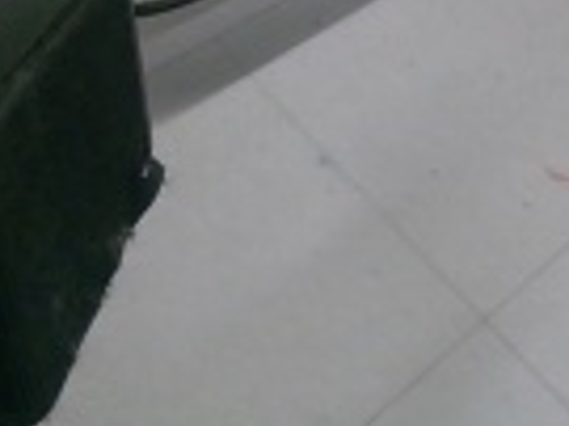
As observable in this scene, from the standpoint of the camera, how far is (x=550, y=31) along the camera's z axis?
22.7 cm

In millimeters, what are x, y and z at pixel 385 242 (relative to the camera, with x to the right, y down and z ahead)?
(22, 6, 195)

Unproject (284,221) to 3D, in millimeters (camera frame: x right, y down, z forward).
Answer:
(1, 1, 197)

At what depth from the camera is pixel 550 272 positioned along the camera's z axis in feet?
0.63

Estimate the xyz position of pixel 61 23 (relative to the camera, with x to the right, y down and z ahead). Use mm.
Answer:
(-21, -18, 89)

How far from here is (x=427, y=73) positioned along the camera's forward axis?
21.8 cm

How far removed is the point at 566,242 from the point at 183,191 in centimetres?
8.3

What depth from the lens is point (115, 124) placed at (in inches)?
3.85

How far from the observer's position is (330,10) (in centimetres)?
22.7

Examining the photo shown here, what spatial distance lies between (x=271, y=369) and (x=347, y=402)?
16 mm

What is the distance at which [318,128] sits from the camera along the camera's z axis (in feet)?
0.69

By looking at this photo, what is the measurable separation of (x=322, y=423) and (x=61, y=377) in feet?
0.32

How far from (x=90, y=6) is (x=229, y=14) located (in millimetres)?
135

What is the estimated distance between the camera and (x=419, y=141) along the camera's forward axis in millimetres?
208

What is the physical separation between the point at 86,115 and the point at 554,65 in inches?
6.25

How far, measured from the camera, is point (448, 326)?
0.19m

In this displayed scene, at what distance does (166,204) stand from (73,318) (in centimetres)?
11.1

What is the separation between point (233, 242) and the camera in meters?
0.19
